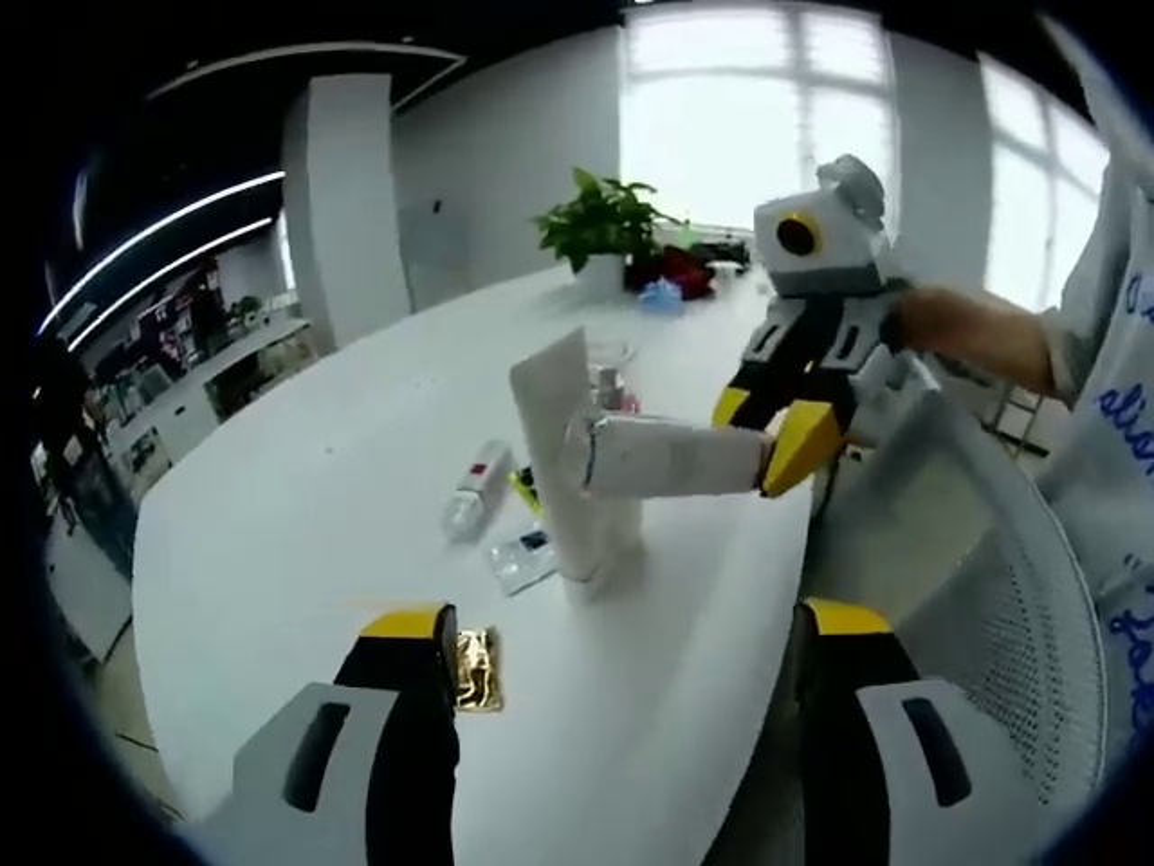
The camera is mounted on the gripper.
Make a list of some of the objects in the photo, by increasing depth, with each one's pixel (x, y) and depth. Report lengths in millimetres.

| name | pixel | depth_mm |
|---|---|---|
| white tube | [621, 453] | 123 |
| white tube | [550, 388] | 173 |
| gold foil packet | [476, 657] | 224 |
| blue plastic bag | [659, 296] | 835 |
| green potted plant | [606, 224] | 846 |

